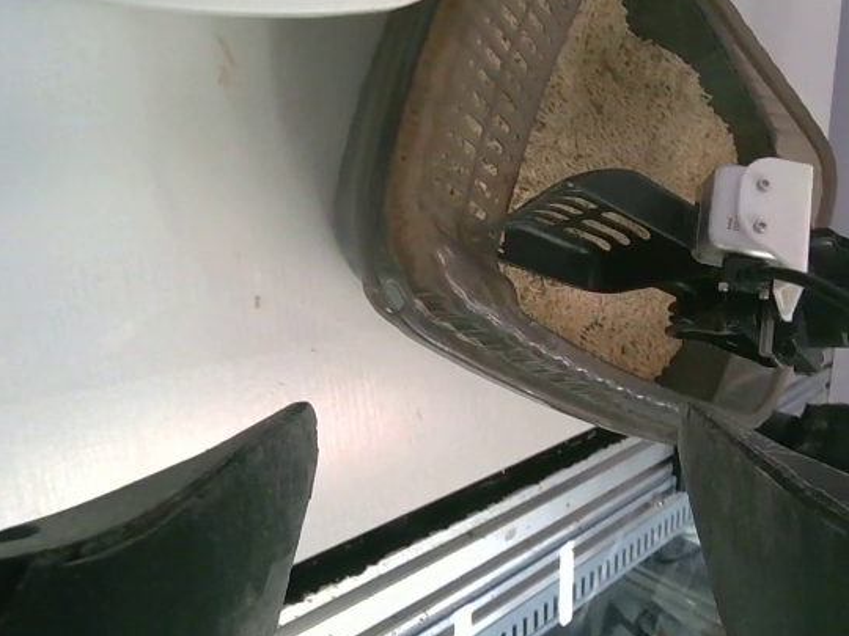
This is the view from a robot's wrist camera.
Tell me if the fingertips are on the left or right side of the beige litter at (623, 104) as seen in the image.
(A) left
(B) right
(A)
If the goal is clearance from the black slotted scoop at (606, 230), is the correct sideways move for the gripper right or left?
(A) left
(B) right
(A)
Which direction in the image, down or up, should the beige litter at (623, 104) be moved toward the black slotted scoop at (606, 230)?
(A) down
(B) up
(A)
